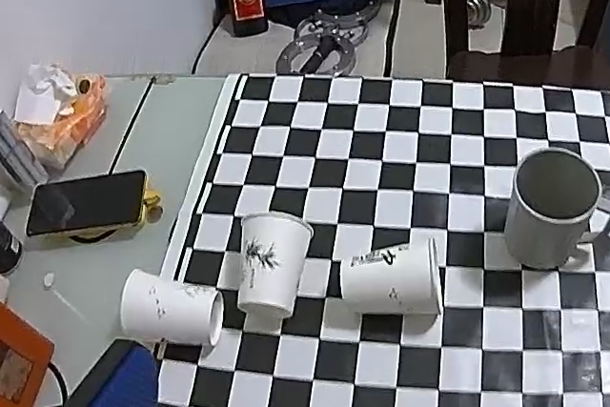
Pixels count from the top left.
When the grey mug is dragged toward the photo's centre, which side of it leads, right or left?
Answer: Left
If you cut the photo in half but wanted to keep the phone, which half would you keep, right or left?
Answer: Left
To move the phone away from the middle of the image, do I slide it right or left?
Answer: Left
